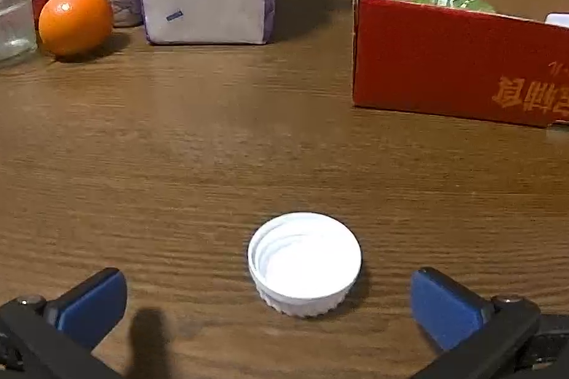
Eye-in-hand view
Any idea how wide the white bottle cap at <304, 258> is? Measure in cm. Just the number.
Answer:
3.9
